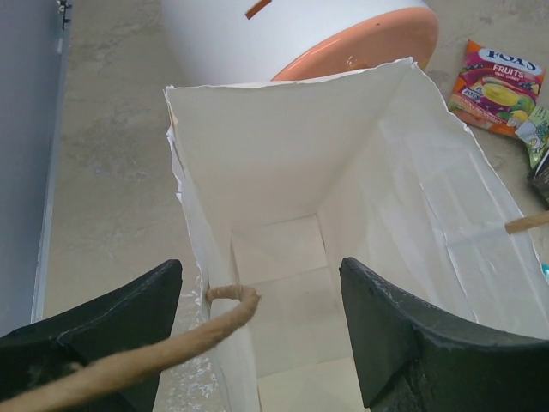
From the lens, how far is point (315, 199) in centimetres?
38.8

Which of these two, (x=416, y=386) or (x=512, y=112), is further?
(x=512, y=112)

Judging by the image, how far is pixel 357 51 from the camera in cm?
25.2

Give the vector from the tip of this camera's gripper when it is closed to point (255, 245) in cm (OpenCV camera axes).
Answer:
(-2.3, 2.2, 28.9)

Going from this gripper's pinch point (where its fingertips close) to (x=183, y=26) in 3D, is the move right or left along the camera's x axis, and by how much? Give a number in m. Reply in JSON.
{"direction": "left", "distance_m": 0.075}

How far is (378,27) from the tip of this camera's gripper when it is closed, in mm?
199

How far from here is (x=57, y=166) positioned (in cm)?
45.3

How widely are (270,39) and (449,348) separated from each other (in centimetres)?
24.0

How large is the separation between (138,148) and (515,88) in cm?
56.4

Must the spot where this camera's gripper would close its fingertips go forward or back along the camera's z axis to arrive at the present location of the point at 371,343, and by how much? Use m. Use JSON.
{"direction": "back", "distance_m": 0.045}

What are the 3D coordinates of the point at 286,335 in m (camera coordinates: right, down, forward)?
(0.010, 0.156, 0.411)

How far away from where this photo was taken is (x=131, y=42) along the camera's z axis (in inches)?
20.38

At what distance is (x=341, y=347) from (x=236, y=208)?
219 mm

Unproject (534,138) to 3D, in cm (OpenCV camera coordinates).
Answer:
(37.4, -10.3, 48.1)

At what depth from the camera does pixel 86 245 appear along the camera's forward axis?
1.392 feet

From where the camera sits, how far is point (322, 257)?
0.438 meters

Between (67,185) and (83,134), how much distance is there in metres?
0.078

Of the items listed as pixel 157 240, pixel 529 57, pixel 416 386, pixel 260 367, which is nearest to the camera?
pixel 416 386

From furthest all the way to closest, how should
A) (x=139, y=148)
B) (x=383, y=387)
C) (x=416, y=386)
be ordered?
(x=139, y=148), (x=383, y=387), (x=416, y=386)

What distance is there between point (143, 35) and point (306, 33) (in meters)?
0.401

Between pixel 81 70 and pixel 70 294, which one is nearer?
pixel 70 294

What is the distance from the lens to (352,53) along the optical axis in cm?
25.0

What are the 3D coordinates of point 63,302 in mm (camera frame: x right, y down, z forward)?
(-264, 114, 403)

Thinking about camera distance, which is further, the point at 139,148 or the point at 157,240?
the point at 139,148

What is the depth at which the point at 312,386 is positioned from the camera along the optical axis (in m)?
0.397

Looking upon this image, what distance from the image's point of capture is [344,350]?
1.347ft

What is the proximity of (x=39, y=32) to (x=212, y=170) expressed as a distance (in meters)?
0.458
